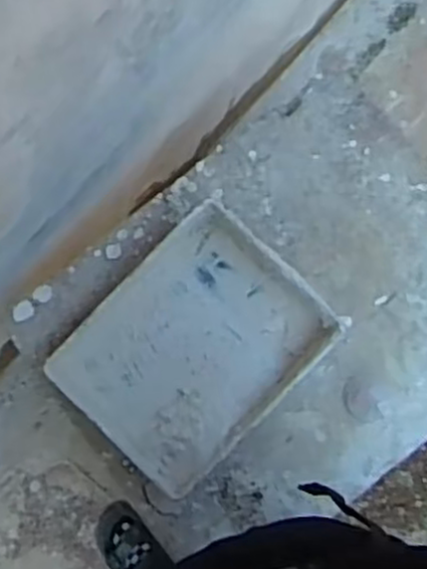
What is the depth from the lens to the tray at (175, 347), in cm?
111.7
